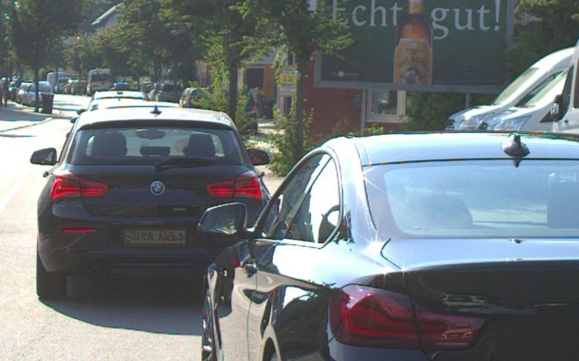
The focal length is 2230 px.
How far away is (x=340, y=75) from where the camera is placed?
43.7 meters

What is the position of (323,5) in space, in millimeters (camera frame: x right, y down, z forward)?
(629, -3256, 41725)

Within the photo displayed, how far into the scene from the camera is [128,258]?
15554mm

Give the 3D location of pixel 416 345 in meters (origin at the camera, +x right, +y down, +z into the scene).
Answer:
(0.37, 0.48, 6.56)

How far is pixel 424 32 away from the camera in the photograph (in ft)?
143

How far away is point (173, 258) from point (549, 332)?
29.9 feet

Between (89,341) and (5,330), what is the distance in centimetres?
78

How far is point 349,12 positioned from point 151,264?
92.9 feet

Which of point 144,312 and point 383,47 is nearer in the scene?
point 144,312

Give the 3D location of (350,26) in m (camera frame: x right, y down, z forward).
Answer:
(1.18, -2.99, 43.68)

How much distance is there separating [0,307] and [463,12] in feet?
94.1

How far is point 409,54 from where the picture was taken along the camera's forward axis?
43672 millimetres

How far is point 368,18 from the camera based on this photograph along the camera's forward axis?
43.7 m

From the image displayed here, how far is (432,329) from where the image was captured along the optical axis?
6618 millimetres

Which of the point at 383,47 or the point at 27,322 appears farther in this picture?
the point at 383,47

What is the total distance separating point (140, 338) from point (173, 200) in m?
1.71

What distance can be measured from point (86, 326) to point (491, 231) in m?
7.59

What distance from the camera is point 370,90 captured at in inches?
1962

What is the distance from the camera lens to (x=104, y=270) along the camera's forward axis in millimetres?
15824

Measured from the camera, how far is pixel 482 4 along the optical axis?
43634 mm
